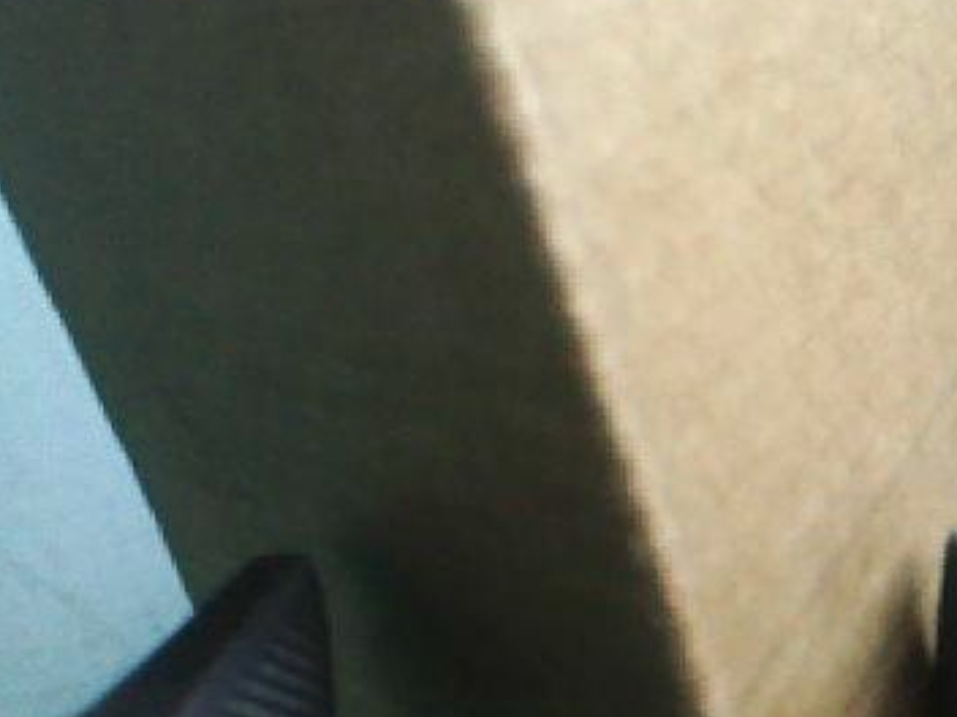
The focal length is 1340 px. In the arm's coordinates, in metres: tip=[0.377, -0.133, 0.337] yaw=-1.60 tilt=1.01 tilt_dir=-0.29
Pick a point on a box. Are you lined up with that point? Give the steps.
Box: at (569, 156)
Where the gripper would land if lowered vertically: (635, 638)
Offset right in the image: about -0.022 m
Offset up in the image: about 0.013 m
Image right, in the arm's axes = (cos(yaw), sin(yaw)) = (cos(-1.60), sin(-1.60)) = (-0.029, -1.000)
Image up, in the arm's axes = (-sin(yaw), cos(yaw)) = (1.000, -0.029)
Move = offset right * image right + offset up * image up = -0.022 * (-0.029, -1.000) + 0.013 * (1.000, -0.029) = (0.014, 0.022) m
Target = tip + move = (0.377, -0.133) + (0.014, 0.022) = (0.391, -0.111) m
Length of the move = sqrt(0.014^2 + 0.022^2) = 0.026 m
Lined up (within 0.02 m)? 0.026 >= 0.02, so no
